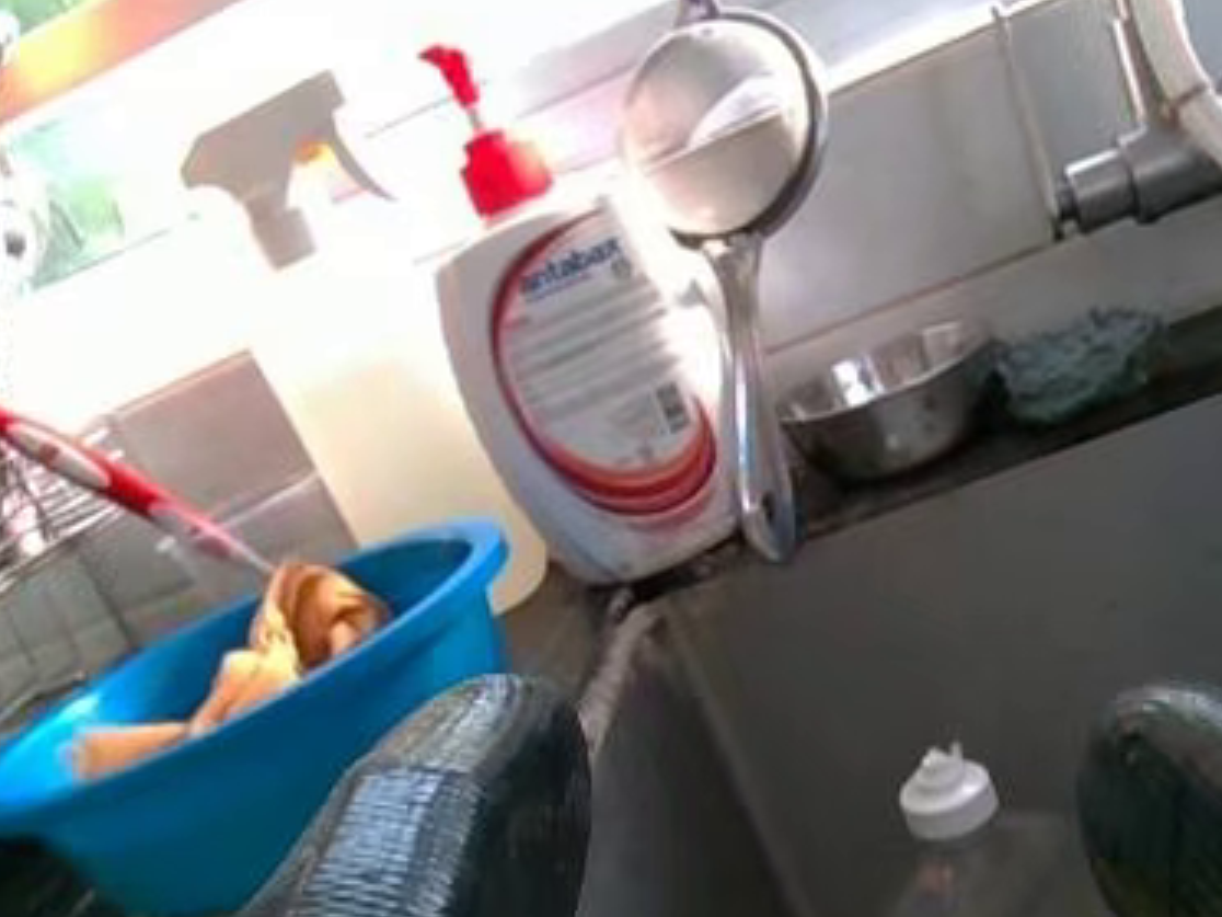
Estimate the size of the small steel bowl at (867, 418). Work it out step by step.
Physical size ~ 7.3 cm
Edge pixels: (800, 446), (989, 370)
Size in pixels = sqrt((989 - 800)**2 + (446 - 370)**2) = 204 px
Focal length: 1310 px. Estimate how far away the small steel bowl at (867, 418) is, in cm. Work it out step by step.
Distance = focal length * physical size / size in pixels = 1310 * 7.3 / 204 = 46.9 cm
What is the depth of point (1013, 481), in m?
0.458
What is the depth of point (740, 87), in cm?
46.3
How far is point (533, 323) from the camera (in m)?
0.452
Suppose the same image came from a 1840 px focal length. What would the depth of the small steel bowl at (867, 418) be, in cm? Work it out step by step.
Distance = focal length * physical size / size in pixels = 1840 * 7.3 / 204 = 65.8 cm
